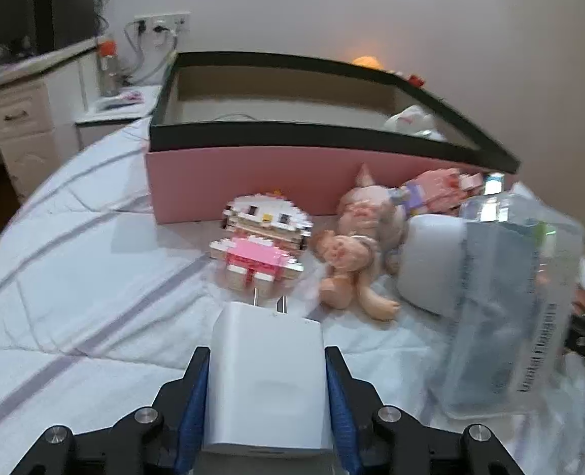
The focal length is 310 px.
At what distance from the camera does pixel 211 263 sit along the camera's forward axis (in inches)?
5.87

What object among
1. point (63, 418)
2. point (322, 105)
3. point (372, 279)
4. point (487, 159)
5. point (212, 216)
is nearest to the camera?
point (63, 418)

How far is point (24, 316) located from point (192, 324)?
0.086 meters

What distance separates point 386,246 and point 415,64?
4.769 ft

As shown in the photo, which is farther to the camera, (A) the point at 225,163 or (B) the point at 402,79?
(B) the point at 402,79

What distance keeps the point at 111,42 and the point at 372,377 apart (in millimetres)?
1450

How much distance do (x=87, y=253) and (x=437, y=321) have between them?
7.31 inches

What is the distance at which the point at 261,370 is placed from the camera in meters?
0.089

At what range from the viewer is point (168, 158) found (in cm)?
14.2

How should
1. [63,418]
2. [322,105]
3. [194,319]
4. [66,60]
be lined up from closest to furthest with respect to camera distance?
[63,418] < [194,319] < [322,105] < [66,60]

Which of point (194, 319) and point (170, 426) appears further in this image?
point (194, 319)

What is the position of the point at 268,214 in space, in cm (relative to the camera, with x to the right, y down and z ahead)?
(-1.1, -1.1, 14.8)

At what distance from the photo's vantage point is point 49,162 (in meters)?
0.853

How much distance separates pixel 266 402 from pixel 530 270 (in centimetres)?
10.3

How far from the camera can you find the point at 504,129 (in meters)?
1.418

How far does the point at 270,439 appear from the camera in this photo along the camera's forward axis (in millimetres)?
74

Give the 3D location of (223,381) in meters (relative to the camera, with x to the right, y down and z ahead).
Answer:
(-0.020, 0.042, 0.083)

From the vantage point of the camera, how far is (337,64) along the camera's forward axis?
0.347m

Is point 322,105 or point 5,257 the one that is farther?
point 322,105

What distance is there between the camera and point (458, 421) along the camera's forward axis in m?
0.104

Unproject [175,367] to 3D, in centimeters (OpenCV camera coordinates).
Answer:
(-4.4, 4.9, 10.5)

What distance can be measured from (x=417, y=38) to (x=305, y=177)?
4.685 feet

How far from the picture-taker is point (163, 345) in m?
0.111
